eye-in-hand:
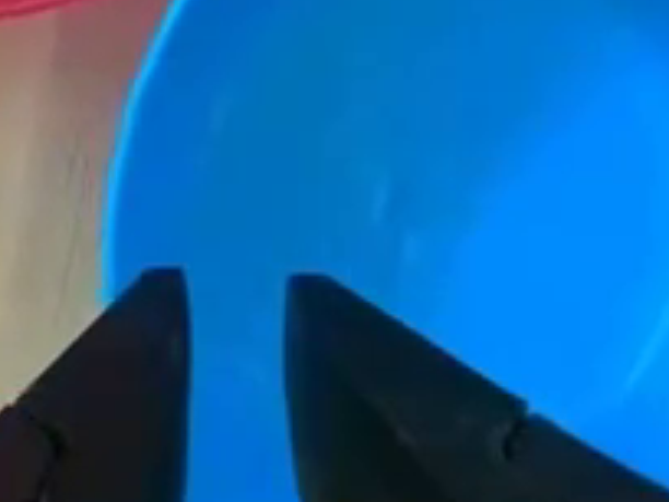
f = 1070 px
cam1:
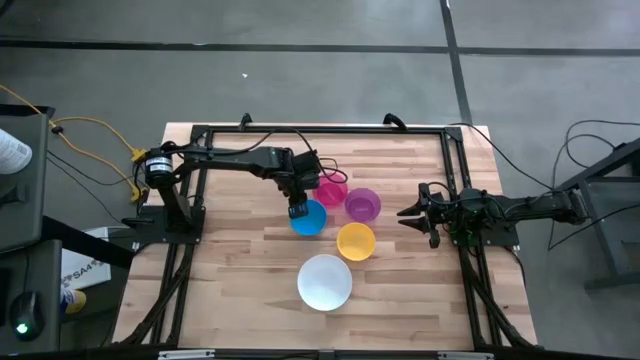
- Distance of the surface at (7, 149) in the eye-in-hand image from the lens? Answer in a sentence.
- The depth is 166 mm.
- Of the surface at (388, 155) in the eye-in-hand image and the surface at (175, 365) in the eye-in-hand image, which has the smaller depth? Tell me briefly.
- Closer: the surface at (175, 365) in the eye-in-hand image
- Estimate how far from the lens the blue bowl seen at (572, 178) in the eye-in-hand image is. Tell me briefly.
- Roughly 190 mm from the viewpoint.
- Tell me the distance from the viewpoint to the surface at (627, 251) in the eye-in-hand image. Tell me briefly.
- Close to 195 mm.
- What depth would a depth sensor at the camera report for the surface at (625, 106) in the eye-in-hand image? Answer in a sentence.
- I'd estimate 190 mm.
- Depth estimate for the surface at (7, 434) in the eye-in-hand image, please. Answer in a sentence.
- Its depth is about 69 mm.
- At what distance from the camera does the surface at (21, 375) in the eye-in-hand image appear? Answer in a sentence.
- It's 171 mm away.
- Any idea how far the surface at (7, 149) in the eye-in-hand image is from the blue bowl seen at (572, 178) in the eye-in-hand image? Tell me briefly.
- Approximately 95 mm.
